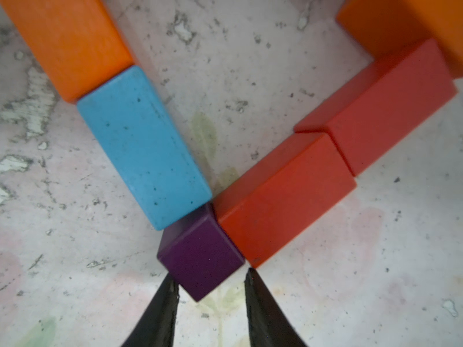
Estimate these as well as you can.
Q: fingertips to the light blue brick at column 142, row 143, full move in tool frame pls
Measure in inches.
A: left: 1.1 in, up: 2.5 in and forward: 0.4 in
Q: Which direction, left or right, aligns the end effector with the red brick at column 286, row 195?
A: right
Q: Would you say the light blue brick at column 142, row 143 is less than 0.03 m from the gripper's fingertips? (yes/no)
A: no
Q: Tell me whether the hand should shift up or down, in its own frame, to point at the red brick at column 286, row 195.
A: up
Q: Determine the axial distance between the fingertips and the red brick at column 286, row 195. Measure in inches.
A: approximately 0.4 in
